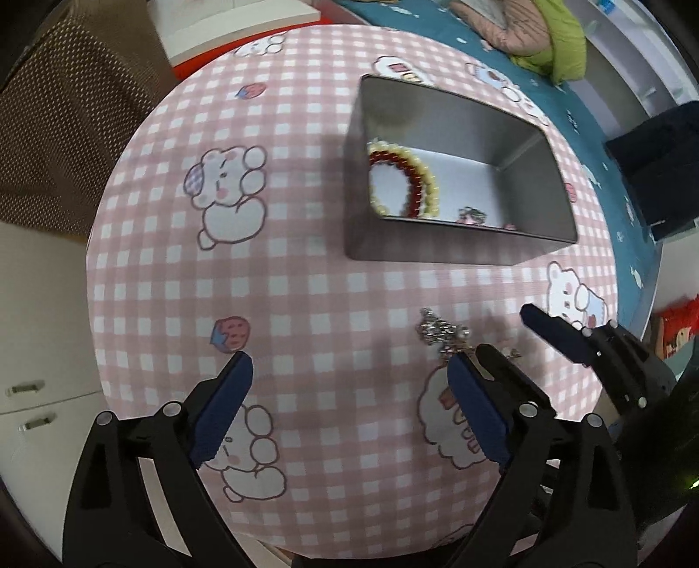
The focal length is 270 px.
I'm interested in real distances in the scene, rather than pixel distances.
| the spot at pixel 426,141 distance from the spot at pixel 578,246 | 20 cm |
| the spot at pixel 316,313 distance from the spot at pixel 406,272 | 6 cm |
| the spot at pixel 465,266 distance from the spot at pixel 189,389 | 20 cm |
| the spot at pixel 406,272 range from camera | 17 cm |
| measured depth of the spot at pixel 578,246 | 21 cm |
